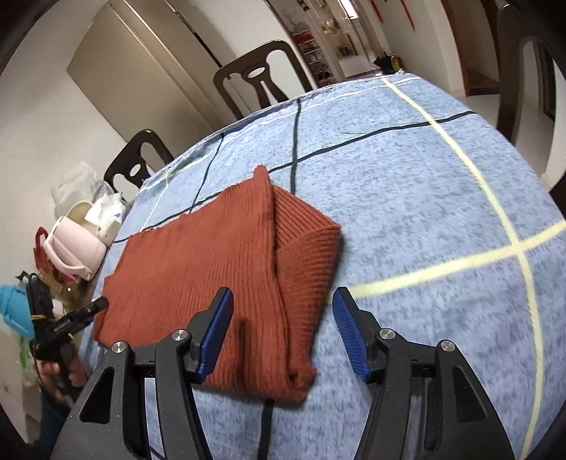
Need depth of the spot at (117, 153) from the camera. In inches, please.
The depth is 37.1 in.
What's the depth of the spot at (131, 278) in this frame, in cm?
It's about 24.9 cm away.
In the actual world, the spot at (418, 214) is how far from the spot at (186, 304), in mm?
That's roughly 186 mm.
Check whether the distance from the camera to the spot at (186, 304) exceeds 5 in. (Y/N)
Y.
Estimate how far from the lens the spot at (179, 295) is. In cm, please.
The camera is 17.2 cm from the spot at (179, 295).
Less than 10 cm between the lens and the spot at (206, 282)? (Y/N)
N.
